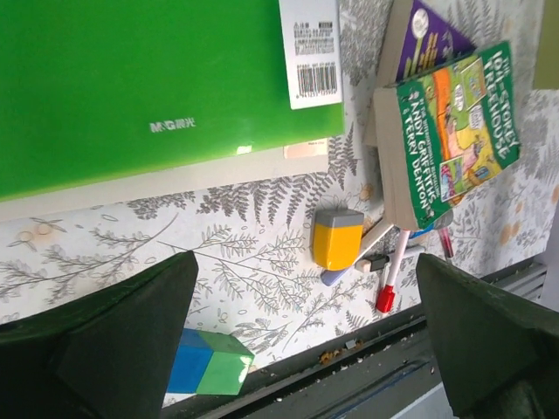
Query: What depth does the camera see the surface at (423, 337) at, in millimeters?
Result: 501 mm
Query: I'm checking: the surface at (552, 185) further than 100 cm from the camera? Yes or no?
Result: no
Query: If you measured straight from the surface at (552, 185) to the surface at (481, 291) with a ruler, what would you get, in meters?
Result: 0.753 m
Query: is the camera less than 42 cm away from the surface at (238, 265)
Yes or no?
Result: yes
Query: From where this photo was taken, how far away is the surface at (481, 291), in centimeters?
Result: 9.6 cm
